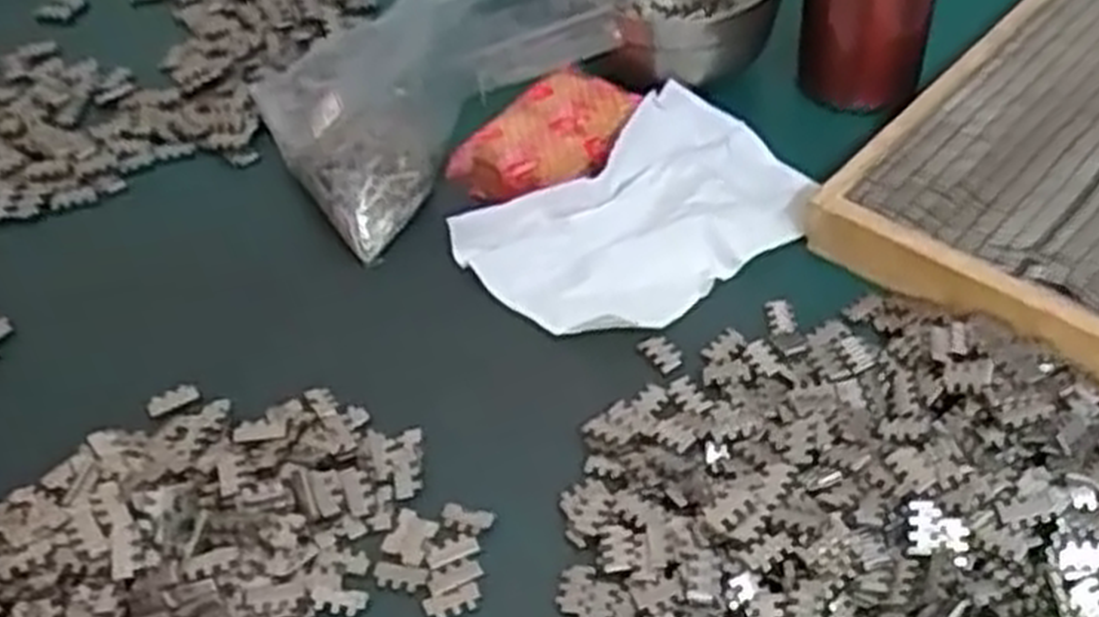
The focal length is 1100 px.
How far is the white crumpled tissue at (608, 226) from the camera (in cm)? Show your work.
Endpoints: (504, 306), (763, 144)
Real span ≈ 14.0 cm
Span in pixels = √((763 − 504)² + (306 − 144)²) = 305 px
Distance from the camera = focal length × real span / span in pixels = 1100 × 14.0 / 305 = 50.5 cm
